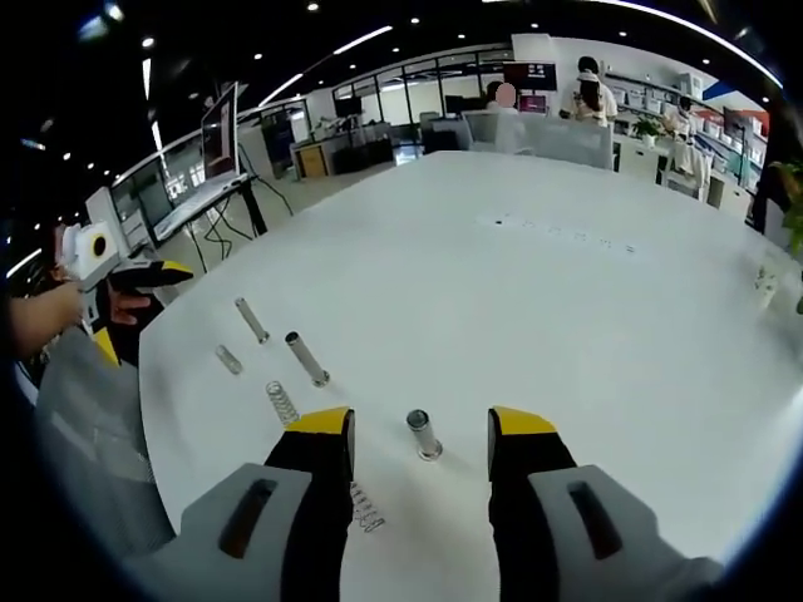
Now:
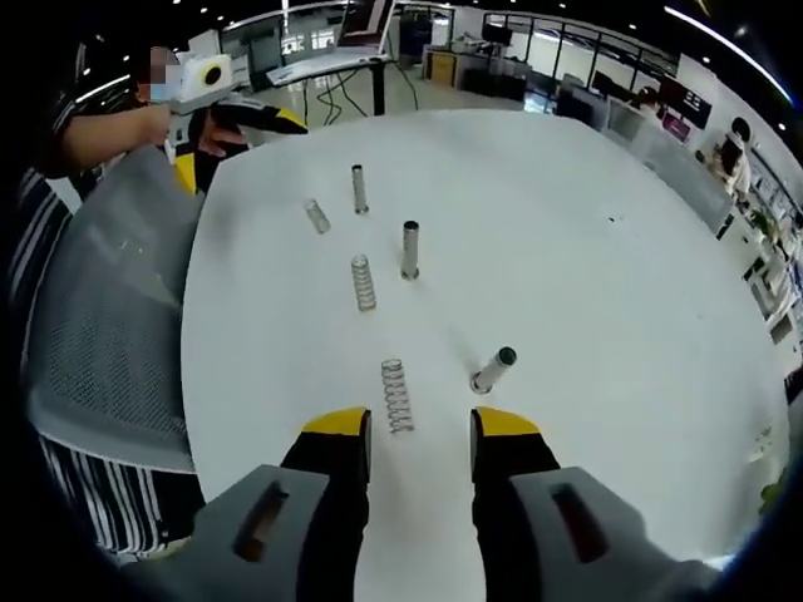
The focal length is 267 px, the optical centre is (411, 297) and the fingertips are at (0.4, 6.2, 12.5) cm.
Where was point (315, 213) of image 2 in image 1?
[226, 358]
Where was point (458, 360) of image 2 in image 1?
[400, 439]
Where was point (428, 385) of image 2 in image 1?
[381, 469]
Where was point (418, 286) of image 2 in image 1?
[332, 388]
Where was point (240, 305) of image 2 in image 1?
[196, 465]
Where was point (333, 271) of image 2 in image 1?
[256, 407]
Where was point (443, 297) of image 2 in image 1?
[356, 389]
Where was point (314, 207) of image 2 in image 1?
[223, 352]
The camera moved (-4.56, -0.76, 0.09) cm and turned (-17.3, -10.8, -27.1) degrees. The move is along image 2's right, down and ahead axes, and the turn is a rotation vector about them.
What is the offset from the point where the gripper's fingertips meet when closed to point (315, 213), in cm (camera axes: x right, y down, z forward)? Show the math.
Same point in image 1: (226, 358)
Lens distortion: too large to triangulate
Estimated depth ≈ 27.9 cm
Right of the camera ≈ -10.9 cm
Down from the camera ≈ -9.6 cm
From the fingertips = (right, down, depth) - fingertips = (-10.9, -9.6, 27.9) - (0.4, 6.2, 12.5) = (-11.3, -15.8, 15.4) cm
Would the fingertips close on that exact spot? no
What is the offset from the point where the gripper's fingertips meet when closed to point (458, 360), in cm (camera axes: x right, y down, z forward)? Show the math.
Same point in image 1: (400, 439)
Lens distortion: too large to triangulate
Estimated depth ≈ 19.4 cm
Right of the camera = (x - centre x) · depth / focal length = (458 - 411) · 19.4 / 267 = 3.4 cm
Down from the camera = (y - centre y) · depth / focal length = (360 - 297) · 19.4 / 267 = 4.6 cm
From the fingertips = (right, down, depth) - fingertips = (3.4, 4.6, 19.4) - (0.4, 6.2, 12.5) = (3.0, -1.6, 6.9) cm
Would the fingertips close on that exact spot? no
